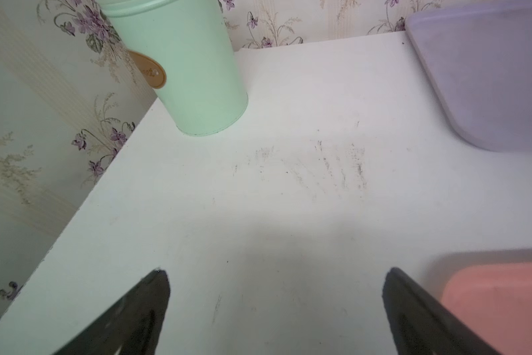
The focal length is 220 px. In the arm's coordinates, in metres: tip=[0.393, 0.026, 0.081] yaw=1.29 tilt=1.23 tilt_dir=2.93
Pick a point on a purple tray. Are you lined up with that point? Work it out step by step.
Purple tray: at (509, 56)
Going straight down, the gripper lands at: (299, 316)
Offset right in the image ~ 0.269 m
Offset up in the image ~ 0.232 m
Image right, in the arm's axes = (cos(yaw), sin(yaw)) = (cos(1.29), sin(1.29)) = (0.277, 0.961)
Image up, in the arm's axes = (-sin(yaw), cos(yaw)) = (-0.961, 0.277)
Move = offset right * image right + offset up * image up = 0.269 * (0.277, 0.961) + 0.232 * (-0.961, 0.277) = (-0.148, 0.323) m
New position = tip + move = (0.393, 0.026) + (-0.148, 0.323) = (0.245, 0.349) m
Distance to move = sqrt((-0.148)**2 + 0.323**2) = 0.355 m
Lined up (within 0.02 m)? 0.355 >= 0.02, so no
